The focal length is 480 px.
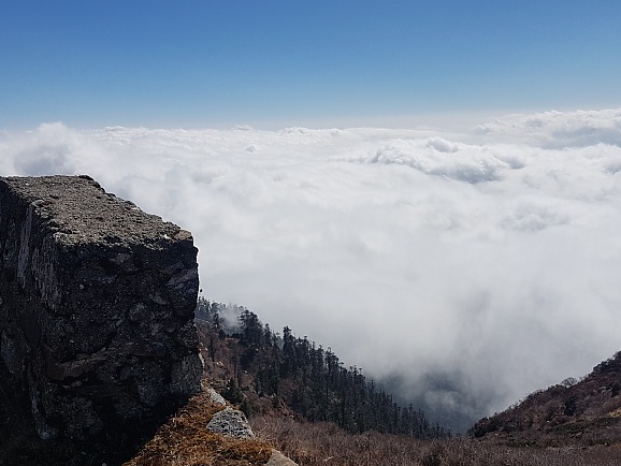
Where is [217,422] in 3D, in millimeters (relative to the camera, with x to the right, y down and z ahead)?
(-1480, 3049, 7542)

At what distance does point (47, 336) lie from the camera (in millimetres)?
7411

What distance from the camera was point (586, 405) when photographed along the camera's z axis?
4666 centimetres

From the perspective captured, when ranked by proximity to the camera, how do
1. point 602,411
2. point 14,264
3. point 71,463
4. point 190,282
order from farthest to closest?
1. point 602,411
2. point 14,264
3. point 190,282
4. point 71,463

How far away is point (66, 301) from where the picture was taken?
7207 millimetres

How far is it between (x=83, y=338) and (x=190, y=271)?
1866 millimetres

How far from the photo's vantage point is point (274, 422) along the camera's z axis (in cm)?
1965

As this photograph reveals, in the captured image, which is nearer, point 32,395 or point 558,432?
point 32,395

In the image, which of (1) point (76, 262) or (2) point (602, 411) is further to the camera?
(2) point (602, 411)

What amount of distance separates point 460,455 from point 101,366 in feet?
38.4

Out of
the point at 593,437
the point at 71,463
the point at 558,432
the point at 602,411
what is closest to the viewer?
the point at 71,463

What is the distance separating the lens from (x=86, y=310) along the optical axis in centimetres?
731

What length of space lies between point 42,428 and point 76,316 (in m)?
1.86

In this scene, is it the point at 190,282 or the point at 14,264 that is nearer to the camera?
the point at 190,282

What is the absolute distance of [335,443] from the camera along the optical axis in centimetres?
1487

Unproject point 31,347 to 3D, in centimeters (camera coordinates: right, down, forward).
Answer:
(-471, 196, 824)

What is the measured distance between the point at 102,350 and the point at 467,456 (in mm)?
11966

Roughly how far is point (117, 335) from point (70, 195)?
3836 mm

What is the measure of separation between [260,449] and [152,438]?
5.85 ft

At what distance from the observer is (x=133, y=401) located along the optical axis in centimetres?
761

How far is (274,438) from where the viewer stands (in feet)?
37.1

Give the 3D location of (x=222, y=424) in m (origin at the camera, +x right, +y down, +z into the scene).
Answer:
(-1.39, 3.07, 7.51)

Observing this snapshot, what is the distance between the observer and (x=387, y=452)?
14.0 m
